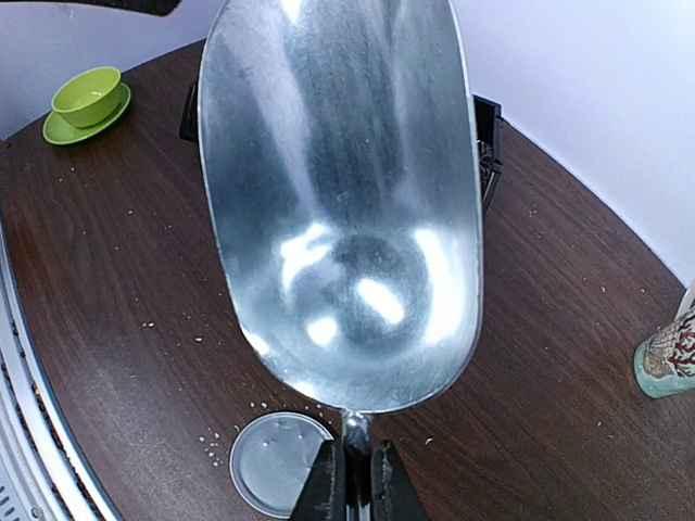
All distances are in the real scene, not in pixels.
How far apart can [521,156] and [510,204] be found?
0.374 feet

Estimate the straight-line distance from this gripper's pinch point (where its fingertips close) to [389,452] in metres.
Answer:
0.01

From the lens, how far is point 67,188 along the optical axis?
36.8cm

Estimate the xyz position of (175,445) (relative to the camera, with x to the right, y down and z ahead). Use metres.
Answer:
(-0.146, 0.154, 0.252)

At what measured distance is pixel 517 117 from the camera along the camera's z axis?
547mm

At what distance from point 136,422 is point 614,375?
1.602 ft

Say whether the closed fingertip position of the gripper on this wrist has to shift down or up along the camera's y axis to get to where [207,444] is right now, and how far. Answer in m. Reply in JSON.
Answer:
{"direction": "down", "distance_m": 0.097}

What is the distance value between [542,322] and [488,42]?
0.45m

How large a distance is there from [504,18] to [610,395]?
0.55 meters

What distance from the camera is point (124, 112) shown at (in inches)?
17.71

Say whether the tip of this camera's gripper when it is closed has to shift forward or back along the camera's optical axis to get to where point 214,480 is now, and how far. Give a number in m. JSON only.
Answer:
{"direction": "forward", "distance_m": 0.151}

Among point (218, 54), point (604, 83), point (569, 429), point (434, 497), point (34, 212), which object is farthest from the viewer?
point (604, 83)

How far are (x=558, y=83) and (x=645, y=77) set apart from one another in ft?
0.46

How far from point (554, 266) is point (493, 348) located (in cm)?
14.7

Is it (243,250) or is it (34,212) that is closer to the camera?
(243,250)

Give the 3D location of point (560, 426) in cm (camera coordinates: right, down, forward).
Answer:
(20.6, 16.6, 29.9)

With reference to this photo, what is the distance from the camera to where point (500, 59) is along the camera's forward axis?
0.51 meters

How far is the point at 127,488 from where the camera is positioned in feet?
0.73

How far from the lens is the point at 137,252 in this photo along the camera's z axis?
1.111ft

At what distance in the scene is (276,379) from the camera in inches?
11.66

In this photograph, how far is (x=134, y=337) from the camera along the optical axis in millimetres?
293

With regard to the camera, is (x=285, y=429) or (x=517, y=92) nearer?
(x=285, y=429)

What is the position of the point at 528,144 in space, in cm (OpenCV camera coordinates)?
(27.8, -17.9, 52.0)

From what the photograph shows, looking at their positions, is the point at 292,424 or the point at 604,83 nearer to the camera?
the point at 292,424

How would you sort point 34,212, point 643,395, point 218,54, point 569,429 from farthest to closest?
point 34,212 → point 643,395 → point 569,429 → point 218,54

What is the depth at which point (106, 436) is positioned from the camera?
0.794 ft

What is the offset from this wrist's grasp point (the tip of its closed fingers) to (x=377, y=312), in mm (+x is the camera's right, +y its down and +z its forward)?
(5, -40, 7)
